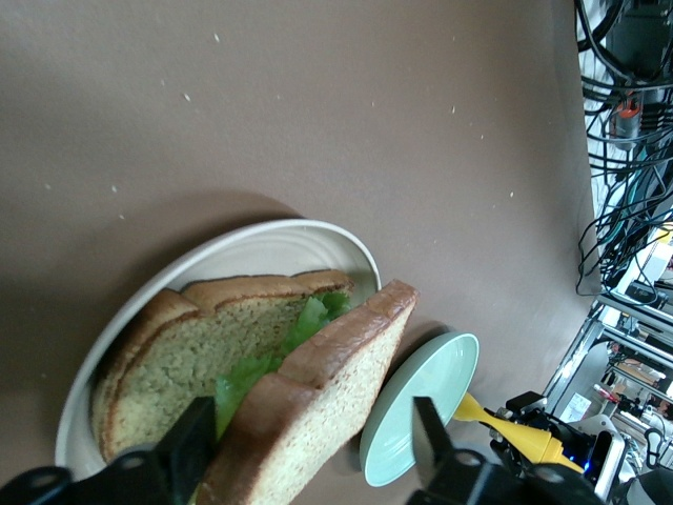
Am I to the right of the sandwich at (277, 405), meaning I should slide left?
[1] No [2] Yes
2

